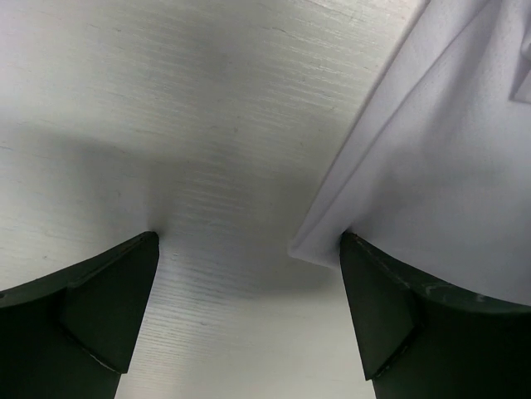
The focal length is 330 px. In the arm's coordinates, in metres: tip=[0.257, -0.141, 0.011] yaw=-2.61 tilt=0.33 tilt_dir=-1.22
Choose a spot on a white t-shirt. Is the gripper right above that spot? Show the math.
White t-shirt: pixel (448, 166)
Spot straight below the gripper: (247, 237)
Gap right in the picture ≈ 0.082 m
Gap up in the picture ≈ 0.037 m
Picture right, in the arm's axes = (cos(yaw), sin(yaw)) = (cos(-2.61), sin(-2.61)) = (-0.862, -0.507)
Picture up, in the arm's axes = (-sin(yaw), cos(yaw)) = (0.507, -0.862)
Move = gap right × picture right + gap up × picture up = 0.082 × (-0.862, -0.507) + 0.037 × (0.507, -0.862) = (-0.052, -0.073) m
New position = tip + move = (0.257, -0.141) + (-0.052, -0.073) = (0.205, -0.214) m
Length of the move = √((-0.052)² + (-0.073)²) = 0.090 m
Lined up (within 0.02 m)? 0.090 ≥ 0.02, so no
